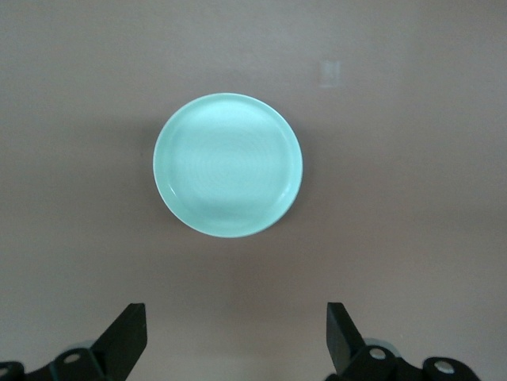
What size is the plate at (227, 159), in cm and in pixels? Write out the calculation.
Actual size ~ 18.5 cm
Edge pixels: (153, 165), (302, 165)
Apparent size = 302 - 153 = 149 px
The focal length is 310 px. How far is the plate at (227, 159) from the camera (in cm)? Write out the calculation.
Distance from the camera = focal length * actual size / apparent size = 310 * 18.5 / 149 = 38.5 cm
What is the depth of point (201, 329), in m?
0.483
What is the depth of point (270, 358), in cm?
51.1
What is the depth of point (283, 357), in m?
0.512
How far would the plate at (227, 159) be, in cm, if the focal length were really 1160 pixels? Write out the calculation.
Distance from the camera = focal length * actual size / apparent size = 1160 * 18.5 / 149 = 144.0 cm
